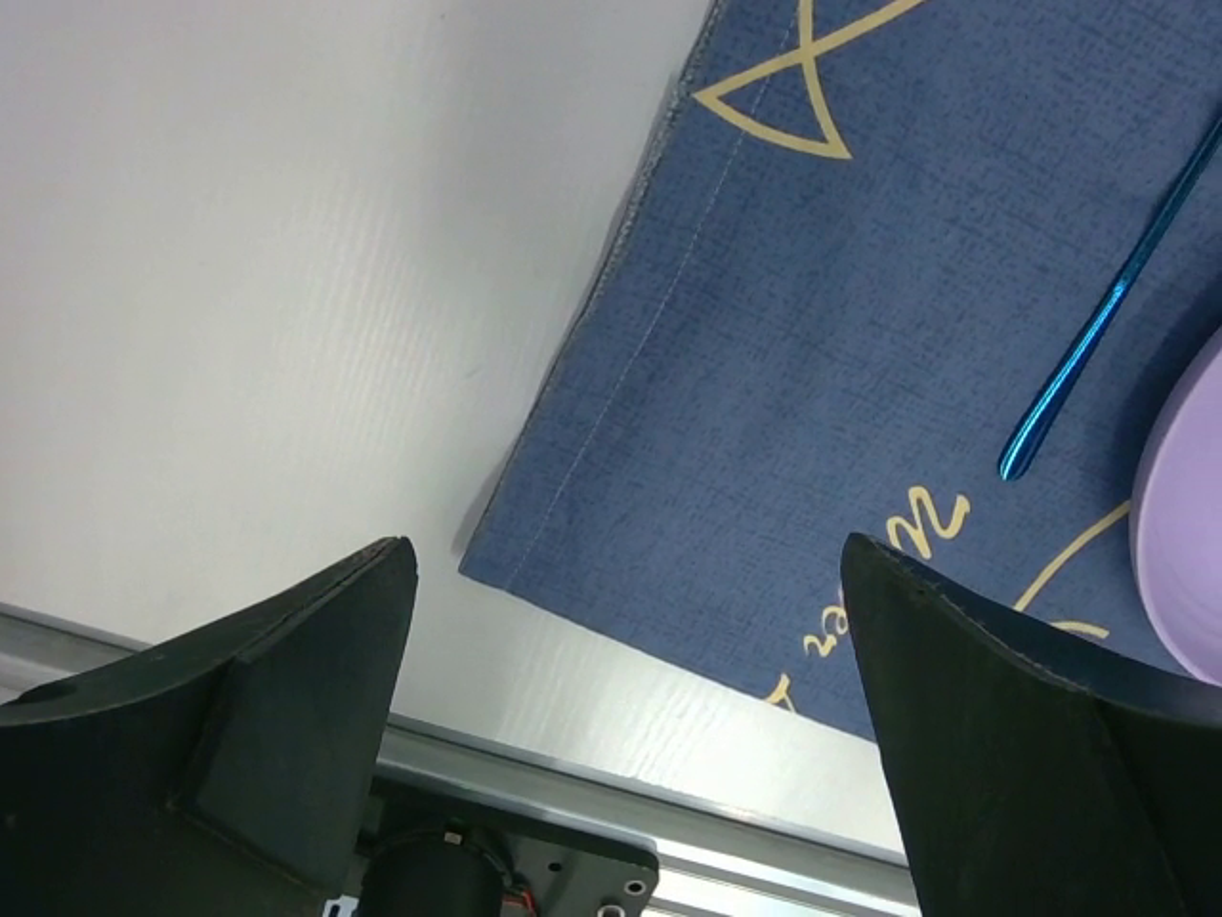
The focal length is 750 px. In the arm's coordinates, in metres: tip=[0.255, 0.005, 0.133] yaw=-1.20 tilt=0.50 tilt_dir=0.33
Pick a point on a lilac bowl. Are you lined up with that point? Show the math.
Lilac bowl: pixel (1177, 495)
Going straight down, the gripper lands at: (621, 392)
Offset right in the picture: about 0.200 m
Offset up in the picture: about -0.038 m
Picture right, in the arm's axes = (cos(yaw), sin(yaw)) = (cos(-1.20), sin(-1.20)) = (0.362, -0.932)
Picture up, in the arm's axes = (-sin(yaw), cos(yaw)) = (0.932, 0.362)
Move = offset right * picture right + offset up * picture up = 0.200 * (0.362, -0.932) + (-0.038) * (0.932, 0.362) = (0.037, -0.200) m
Goal = tip + move = (0.255, 0.005) + (0.037, -0.200) = (0.292, -0.195) m
Length of the move = sqrt(0.037^2 + (-0.200)^2) = 0.203 m
Lined up (within 0.02 m)? 0.203 >= 0.02, so no
